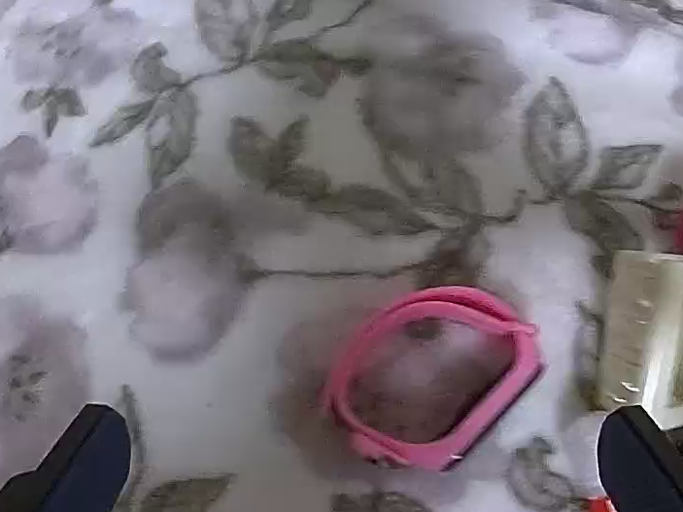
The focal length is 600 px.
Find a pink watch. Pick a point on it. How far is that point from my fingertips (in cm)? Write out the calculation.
Where the fingertips would meet: pixel (358, 400), depth ~ 13.1 cm
Pink watch: pixel (472, 307), depth ~ 18.3 cm
Ahead = object depth - fingertip depth = 18.3 - 13.1 = 5.2 cm
Right of the fingertips ~ 3.5 cm
Down from the fingertips ~ -1.5 cm
Total distance = sqrt(ahead**2 + right**2 + down**2) = sqrt(5.2**2 + 3.5**2 + (-1.5)**2) = 6.4 cm
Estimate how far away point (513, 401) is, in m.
0.18
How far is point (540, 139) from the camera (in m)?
0.21
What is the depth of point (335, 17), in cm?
23.6
